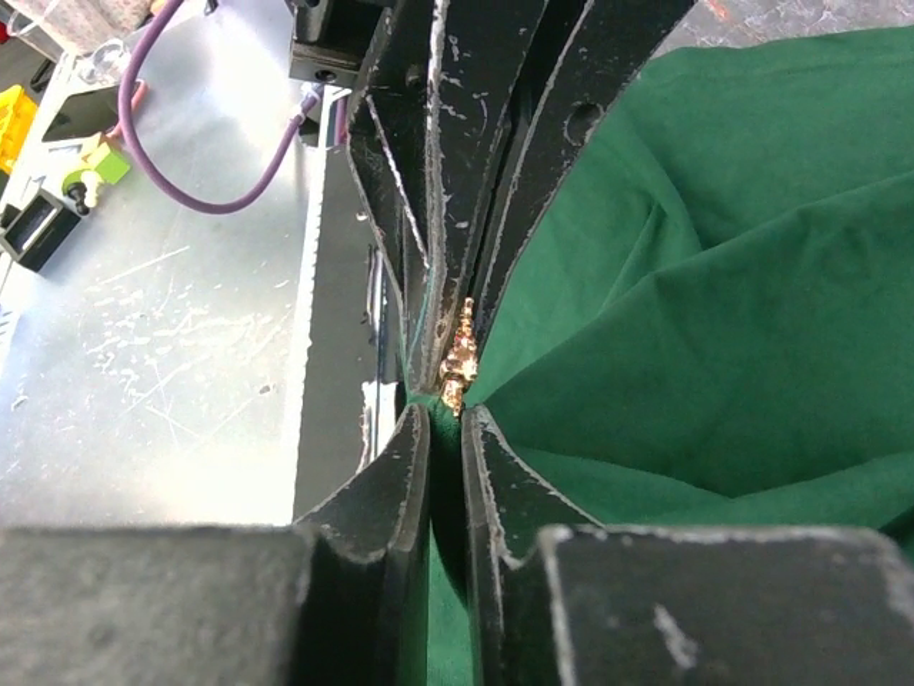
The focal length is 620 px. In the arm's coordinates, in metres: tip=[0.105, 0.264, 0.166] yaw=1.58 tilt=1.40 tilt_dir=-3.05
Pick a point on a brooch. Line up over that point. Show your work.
Brooch: pixel (456, 358)
Going straight down, the gripper lands at: (592, 532)
Error right in the picture: about 0.002 m
Error up in the picture: about 0.015 m
Picture right, in the arm's axes = (cos(yaw), sin(yaw)) = (cos(1.58), sin(1.58)) = (-0.009, 1.000)
Picture up, in the arm's axes = (-sin(yaw), cos(yaw)) = (-1.000, -0.009)
Move = error right * picture right + error up * picture up = 0.002 * (-0.009, 1.000) + 0.015 * (-1.000, -0.009) = (-0.015, 0.002) m
New position = tip + move = (0.105, 0.264) + (-0.015, 0.002) = (0.090, 0.266) m
Distance to move = sqrt((-0.015)^2 + 0.002^2) = 0.015 m
Already lined up (within 0.02 m)? 0.015 < 0.02, so yes
